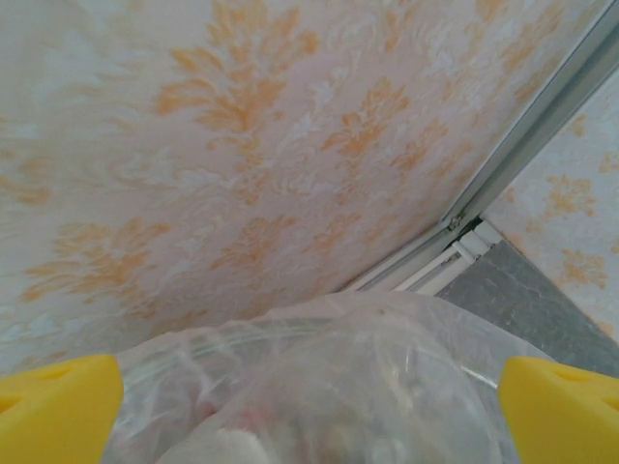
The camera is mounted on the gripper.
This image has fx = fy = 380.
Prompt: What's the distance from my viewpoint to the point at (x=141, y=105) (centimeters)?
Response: approx. 10.9 centimeters

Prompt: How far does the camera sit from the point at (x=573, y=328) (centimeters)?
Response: approx. 44.9 centimeters

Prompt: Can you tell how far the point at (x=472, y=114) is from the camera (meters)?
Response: approx. 0.291 meters

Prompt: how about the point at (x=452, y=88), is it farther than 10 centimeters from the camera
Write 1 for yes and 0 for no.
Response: 1

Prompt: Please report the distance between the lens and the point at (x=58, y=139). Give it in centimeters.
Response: approx. 10.1 centimeters

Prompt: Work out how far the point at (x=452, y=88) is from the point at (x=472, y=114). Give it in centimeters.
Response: approx. 7.2 centimeters

